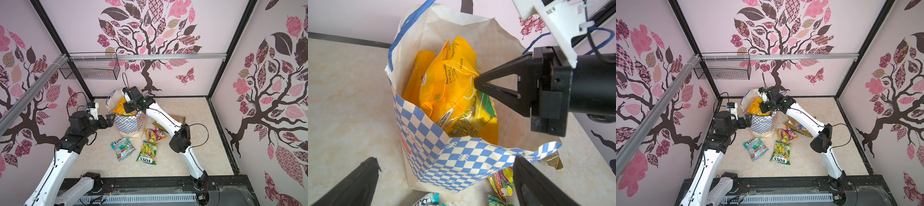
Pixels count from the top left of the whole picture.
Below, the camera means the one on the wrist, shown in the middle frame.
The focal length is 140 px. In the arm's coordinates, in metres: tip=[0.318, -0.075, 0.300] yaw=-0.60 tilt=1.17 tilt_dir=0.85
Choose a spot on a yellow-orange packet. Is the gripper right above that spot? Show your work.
Yellow-orange packet: pixel (447, 71)
Going straight down, the gripper lands at: (406, 196)
Offset right in the picture ≈ 0.017 m
Offset up in the picture ≈ 0.118 m
Picture right, in the arm's axes = (cos(yaw), sin(yaw)) = (cos(-0.60), sin(-0.60)) = (0.825, -0.565)
Picture up, in the arm's axes = (-sin(yaw), cos(yaw)) = (0.565, 0.825)
Move = offset right × picture right + offset up × picture up = 0.017 × (0.825, -0.565) + 0.118 × (0.565, 0.825) = (0.081, 0.088) m
Target = tip + move = (0.318, -0.075) + (0.081, 0.088) = (0.399, 0.013) m
Distance to move = √(0.081² + 0.088²) = 0.120 m
Lined up (within 0.02 m)? 0.120 ≥ 0.02, so no
